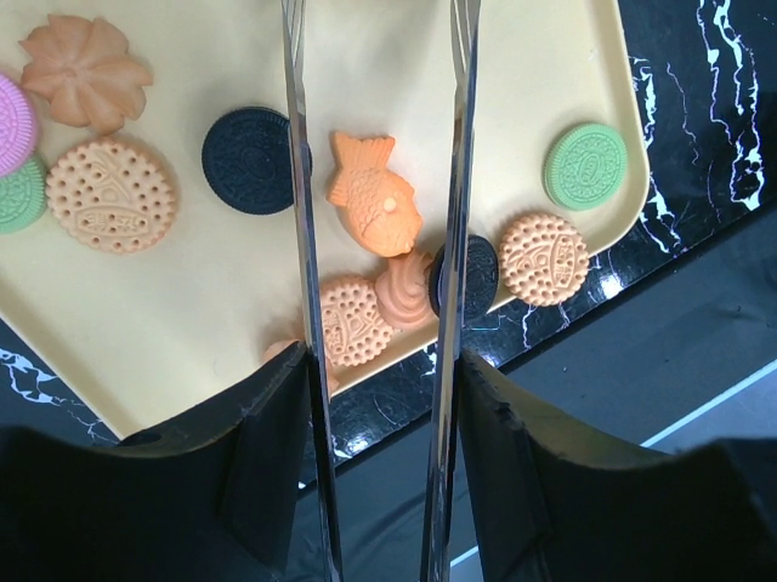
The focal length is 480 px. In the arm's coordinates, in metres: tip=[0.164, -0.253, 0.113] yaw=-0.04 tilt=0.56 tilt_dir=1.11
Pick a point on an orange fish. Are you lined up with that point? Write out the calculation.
Orange fish: at (376, 199)
Spot straight below the gripper: (337, 265)
Offset right in the picture ≈ 0.017 m
Offset up in the picture ≈ 0.036 m
Picture right, in the arm's axes = (cos(yaw), sin(yaw)) = (cos(-0.04), sin(-0.04)) = (0.999, -0.040)
Picture up, in the arm's axes = (-sin(yaw), cos(yaw)) = (0.040, 0.999)
Move = offset right · picture right + offset up · picture up = 0.017 · (0.999, -0.040) + 0.036 · (0.040, 0.999) = (0.018, 0.035) m
New position = tip + move = (0.164, -0.253) + (0.018, 0.035) = (0.182, -0.218) m
Distance to move = √(0.018² + 0.035²) = 0.039 m
Lined up (within 0.02 m)? 0.039 ≥ 0.02, so no
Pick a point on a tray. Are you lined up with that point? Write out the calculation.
Tray: at (152, 330)
Spot straight below the gripper: (337, 265)
Offset right in the picture ≈ -0.092 m
Offset up in the picture ≈ -0.029 m
Picture right, in the arm's axes = (cos(yaw), sin(yaw)) = (cos(-0.04), sin(-0.04)) = (0.999, -0.040)
Picture up, in the arm's axes = (-sin(yaw), cos(yaw)) = (0.040, 0.999)
Move = offset right · picture right + offset up · picture up = -0.092 · (0.999, -0.040) + (-0.029) · (0.040, 0.999) = (-0.093, -0.025) m
New position = tip + move = (0.164, -0.253) + (-0.093, -0.025) = (0.071, -0.278) m
Distance to move = √((-0.093)² + (-0.025)²) = 0.096 m
Lined up (within 0.02 m)? 0.096 ≥ 0.02, so no
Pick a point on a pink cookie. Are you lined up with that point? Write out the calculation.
Pink cookie: at (20, 154)
Spot straight below the gripper: (337, 265)
Offset right in the picture ≈ -0.122 m
Offset up in the picture ≈ 0.056 m
Picture right, in the arm's axes = (cos(yaw), sin(yaw)) = (cos(-0.04), sin(-0.04)) = (0.999, -0.040)
Picture up, in the arm's axes = (-sin(yaw), cos(yaw)) = (0.040, 0.999)
Move = offset right · picture right + offset up · picture up = -0.122 · (0.999, -0.040) + 0.056 · (0.040, 0.999) = (-0.120, 0.061) m
New position = tip + move = (0.164, -0.253) + (-0.120, 0.061) = (0.044, -0.192) m
Distance to move = √((-0.120)² + 0.061²) = 0.135 m
Lined up (within 0.02 m)? 0.135 ≥ 0.02, so no
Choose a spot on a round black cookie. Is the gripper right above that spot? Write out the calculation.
Round black cookie: at (247, 158)
Spot straight below the gripper: (337, 265)
Offset right in the picture ≈ -0.039 m
Offset up in the picture ≈ 0.053 m
Picture right, in the arm's axes = (cos(yaw), sin(yaw)) = (cos(-0.04), sin(-0.04)) = (0.999, -0.040)
Picture up, in the arm's axes = (-sin(yaw), cos(yaw)) = (0.040, 0.999)
Move = offset right · picture right + offset up · picture up = -0.039 · (0.999, -0.040) + 0.053 · (0.040, 0.999) = (-0.037, 0.055) m
New position = tip + move = (0.164, -0.253) + (-0.037, 0.055) = (0.127, -0.198) m
Distance to move = √((-0.037)² + 0.055²) = 0.066 m
Lined up (within 0.02 m)? 0.066 ≥ 0.02, so no
